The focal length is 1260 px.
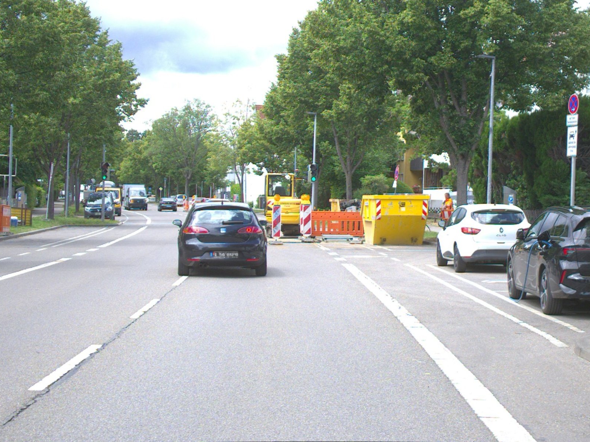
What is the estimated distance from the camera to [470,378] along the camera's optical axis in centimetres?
1089

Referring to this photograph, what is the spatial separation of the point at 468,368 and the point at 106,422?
3943 mm

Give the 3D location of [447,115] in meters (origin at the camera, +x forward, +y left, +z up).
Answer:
(41.87, -5.06, 3.48)

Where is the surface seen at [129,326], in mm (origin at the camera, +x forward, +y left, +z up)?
(15029, 1956, -1252)

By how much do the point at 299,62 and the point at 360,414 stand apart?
6365 cm

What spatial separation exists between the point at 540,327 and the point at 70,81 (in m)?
28.3

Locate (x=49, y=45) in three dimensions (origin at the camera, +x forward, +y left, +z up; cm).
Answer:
(4115, 799, 568)

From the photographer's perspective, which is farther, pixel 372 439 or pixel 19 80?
pixel 19 80

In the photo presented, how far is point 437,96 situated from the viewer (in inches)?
1651

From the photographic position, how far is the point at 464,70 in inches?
1671

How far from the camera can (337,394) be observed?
1002 centimetres

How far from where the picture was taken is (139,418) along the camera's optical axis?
8927mm

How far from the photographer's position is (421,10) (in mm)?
39704

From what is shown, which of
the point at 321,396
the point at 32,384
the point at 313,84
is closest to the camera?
the point at 321,396

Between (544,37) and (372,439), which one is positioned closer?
(372,439)

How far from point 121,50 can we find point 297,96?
11.7 metres

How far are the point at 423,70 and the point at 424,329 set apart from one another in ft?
87.7

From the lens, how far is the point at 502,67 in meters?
41.6

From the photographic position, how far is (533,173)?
49.2m

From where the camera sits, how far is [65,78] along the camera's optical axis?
40.7m

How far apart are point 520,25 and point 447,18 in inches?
136

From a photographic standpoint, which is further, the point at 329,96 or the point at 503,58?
the point at 329,96

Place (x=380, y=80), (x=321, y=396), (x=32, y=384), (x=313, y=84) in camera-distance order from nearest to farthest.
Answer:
(x=321, y=396), (x=32, y=384), (x=380, y=80), (x=313, y=84)
